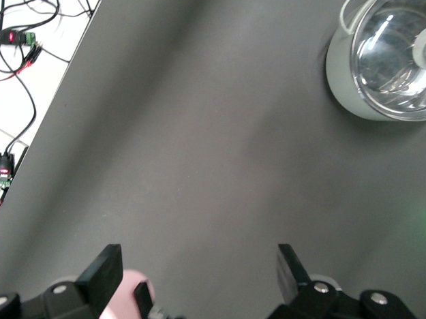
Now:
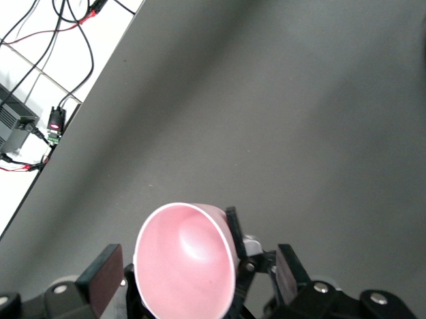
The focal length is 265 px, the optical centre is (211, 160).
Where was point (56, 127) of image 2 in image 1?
[6, 171]
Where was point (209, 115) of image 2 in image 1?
[149, 148]
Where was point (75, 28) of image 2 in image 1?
[12, 78]
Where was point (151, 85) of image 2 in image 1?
[93, 126]
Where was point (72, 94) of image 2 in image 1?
[18, 139]
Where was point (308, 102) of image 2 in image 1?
[234, 130]
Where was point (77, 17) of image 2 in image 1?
[13, 68]
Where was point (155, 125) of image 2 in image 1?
[101, 161]
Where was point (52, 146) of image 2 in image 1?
[4, 189]
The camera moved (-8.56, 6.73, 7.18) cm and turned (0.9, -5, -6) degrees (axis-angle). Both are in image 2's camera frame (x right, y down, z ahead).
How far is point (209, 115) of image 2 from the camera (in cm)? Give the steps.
Same point in image 1: (149, 148)
Lens distortion: small
With the camera's turn undone = (149, 148) rotated by (-0.9, 5, 6) degrees = (174, 147)
Shift in x = 174 - 209 = -35 px
Pixels from centre = 174 - 211 = -37 px
Depth = (focal length * move right - pixels from centre * move ahead) / shift = (265 * (-8.56) - (-37) * 7.18) / (-35) = (-2268.4 - (-265.66)) / (-35) = -2002.74 / (-35) = 57.2 cm
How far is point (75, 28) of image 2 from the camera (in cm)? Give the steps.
Same point in image 1: (12, 78)
Lens distortion: small
With the camera's turn undone = (12, 78) rotated by (-0.9, 5, 6) degrees = (55, 69)
Shift in y = 69 - 28 = 41 px
Pixels from centre = 69 - 160 = -91 px
Depth = (focal length * move down - pixels from centre * move ahead) / shift = (265 * 6.73 - (-91) * 7.18) / 41 = (1783.45 - (-653.38)) / 41 = 2436.83 / 41 = 59.4 cm
